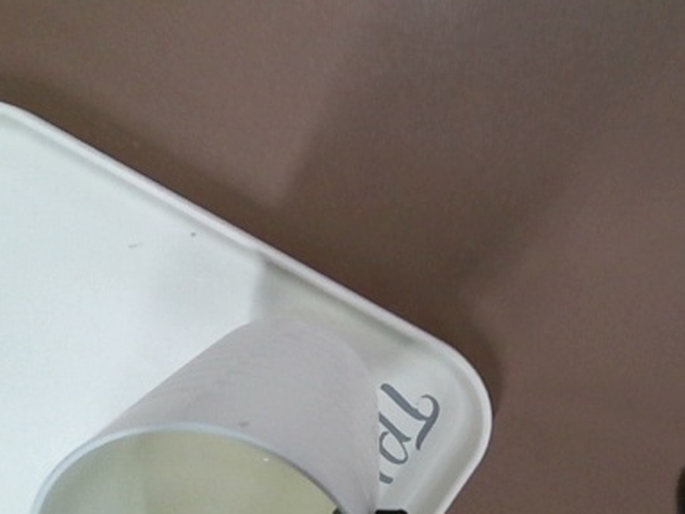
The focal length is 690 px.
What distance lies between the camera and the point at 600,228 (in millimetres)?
233

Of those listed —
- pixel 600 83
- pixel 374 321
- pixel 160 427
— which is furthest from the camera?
pixel 374 321

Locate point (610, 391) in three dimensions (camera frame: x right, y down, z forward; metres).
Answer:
(0.099, 0.050, 0.245)

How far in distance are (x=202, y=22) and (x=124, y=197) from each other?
0.06 m

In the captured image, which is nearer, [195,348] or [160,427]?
[160,427]

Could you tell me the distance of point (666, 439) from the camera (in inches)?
9.74

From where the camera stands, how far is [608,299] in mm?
238

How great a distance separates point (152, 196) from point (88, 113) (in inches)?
1.34

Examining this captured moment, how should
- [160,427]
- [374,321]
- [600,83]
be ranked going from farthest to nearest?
[374,321], [600,83], [160,427]

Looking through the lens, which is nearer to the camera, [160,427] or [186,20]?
[160,427]

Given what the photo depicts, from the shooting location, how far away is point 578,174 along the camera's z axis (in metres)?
0.23

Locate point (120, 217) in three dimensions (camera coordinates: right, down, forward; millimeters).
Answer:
(-75, -13, 245)

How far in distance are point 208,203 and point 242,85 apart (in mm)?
41

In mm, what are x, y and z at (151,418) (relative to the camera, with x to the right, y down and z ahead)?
(-38, 32, 141)

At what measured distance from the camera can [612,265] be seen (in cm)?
23.5

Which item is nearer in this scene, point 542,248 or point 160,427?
point 160,427

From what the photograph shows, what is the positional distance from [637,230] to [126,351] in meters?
0.19

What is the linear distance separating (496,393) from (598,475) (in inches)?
2.10

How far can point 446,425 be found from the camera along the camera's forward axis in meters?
0.25

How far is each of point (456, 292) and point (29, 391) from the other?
0.528 ft

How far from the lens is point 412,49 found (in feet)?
0.74

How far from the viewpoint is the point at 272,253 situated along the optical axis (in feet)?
0.78

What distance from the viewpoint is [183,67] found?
235 millimetres
